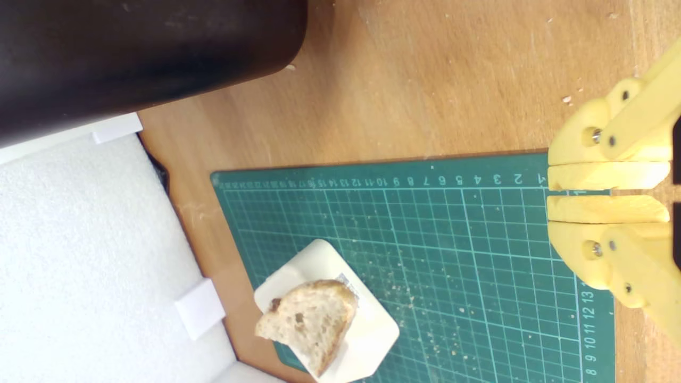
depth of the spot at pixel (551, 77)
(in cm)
24.8
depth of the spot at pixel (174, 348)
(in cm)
61.9
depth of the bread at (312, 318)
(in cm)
37.5
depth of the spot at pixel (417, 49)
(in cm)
29.3
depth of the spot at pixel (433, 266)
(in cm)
36.1
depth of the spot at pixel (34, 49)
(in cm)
16.5
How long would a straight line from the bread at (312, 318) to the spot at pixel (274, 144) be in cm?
18.9
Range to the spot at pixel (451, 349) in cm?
39.2
